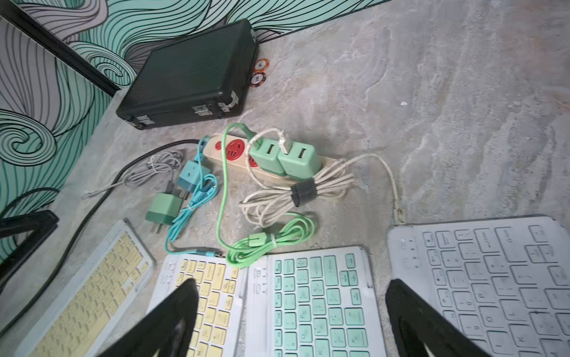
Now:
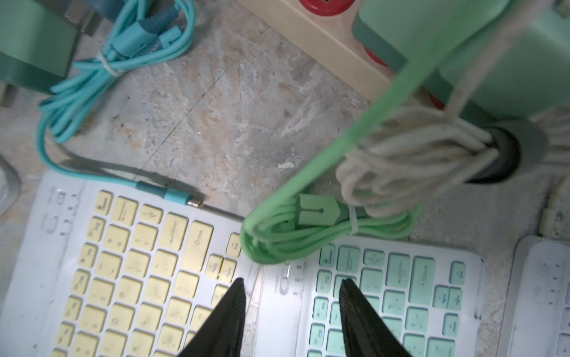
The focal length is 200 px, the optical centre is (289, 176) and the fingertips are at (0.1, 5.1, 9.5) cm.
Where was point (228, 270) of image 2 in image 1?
[232, 286]
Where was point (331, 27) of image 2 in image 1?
[258, 169]
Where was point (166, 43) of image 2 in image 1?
[208, 193]
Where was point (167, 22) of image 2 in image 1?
[209, 186]
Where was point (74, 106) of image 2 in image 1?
[177, 226]
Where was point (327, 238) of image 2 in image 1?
[261, 250]
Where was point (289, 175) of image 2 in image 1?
[258, 231]
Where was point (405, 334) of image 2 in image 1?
[329, 308]
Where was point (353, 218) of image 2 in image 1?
[273, 239]
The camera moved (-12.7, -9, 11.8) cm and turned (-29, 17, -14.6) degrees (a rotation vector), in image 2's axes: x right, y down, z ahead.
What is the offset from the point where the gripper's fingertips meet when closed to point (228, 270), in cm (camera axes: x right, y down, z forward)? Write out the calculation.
In image 1: (232, 286)
Lens distortion: small
With the camera's turn undone = (232, 286) rotated by (29, -17, 14.6) degrees = (156, 157)
Shift in y = 157 - 270 = -113 px
Pixels from centre = 157 - 176 = -19 px
Depth = (focal length × move down - pixels from centre × move ahead) / shift = (200 × (-9) - (-19) × 11.8) / (-113) = (-1800 - (-224.2)) / (-113) = -1575.8 / (-113) = 13.9 cm
Right of the camera ≈ -4.3 cm
Down from the camera ≈ 6.1 cm
From the fingertips = (right, down, depth) - fingertips = (-4.3, 6.1, 13.9) - (0.1, 5.1, 9.5) = (-4.4, 1.0, 4.4) cm
Between the fingers? no
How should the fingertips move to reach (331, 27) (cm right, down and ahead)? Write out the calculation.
In image 1: (258, 169)
Lens distortion: small
With the camera's turn undone = (258, 169) rotated by (29, -17, 14.6) degrees = (198, 29)
Shift in x = 198 - 331 = -133 px
Pixels from centre = 198 - 289 = -91 px
Depth = (focal length × move right - pixels from centre × move ahead) / shift = (200 × (-12.7) - (-91) × 11.8) / (-133) = (-2540 - (-1073.8)) / (-133) = -1466.2 / (-133) = 11.0 cm
Right of the camera ≈ 2.3 cm
Down from the camera ≈ -7.6 cm
From the fingertips = (right, down, depth) - fingertips = (2.3, -7.6, 11.0) - (0.1, 5.1, 9.5) = (2.2, -12.7, 1.5) cm
Between the fingers? no
